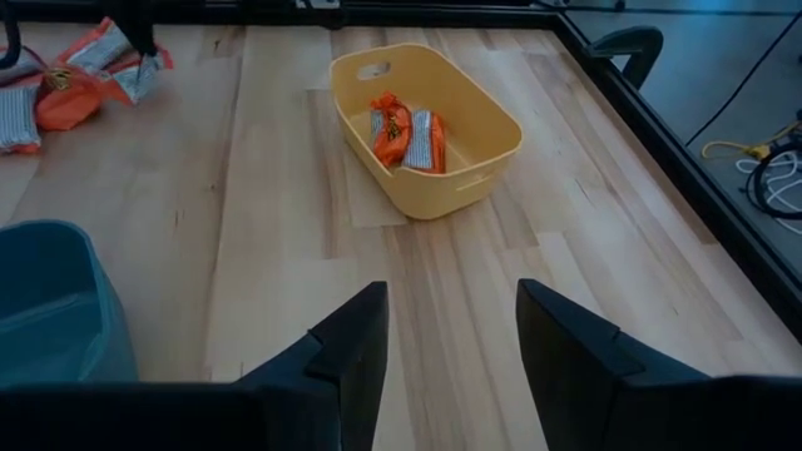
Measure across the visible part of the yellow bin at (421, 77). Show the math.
True size ≈ 14.9 cm
Opposite edges: (369, 50), (481, 198)
Size in pixels = √((481 − 369)² + (198 − 50)²) = 186 px
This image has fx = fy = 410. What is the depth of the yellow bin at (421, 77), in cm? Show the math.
Distance from the camera = focal length × true size ÷ size in pixels = 410 × 14.9 ÷ 186 = 32.8 cm
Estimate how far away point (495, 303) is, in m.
0.27
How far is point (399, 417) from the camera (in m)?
0.22
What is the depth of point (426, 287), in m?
0.28
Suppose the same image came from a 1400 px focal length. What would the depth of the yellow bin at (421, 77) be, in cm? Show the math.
Distance from the camera = focal length × true size ÷ size in pixels = 1400 × 14.9 ÷ 186 = 112.2 cm
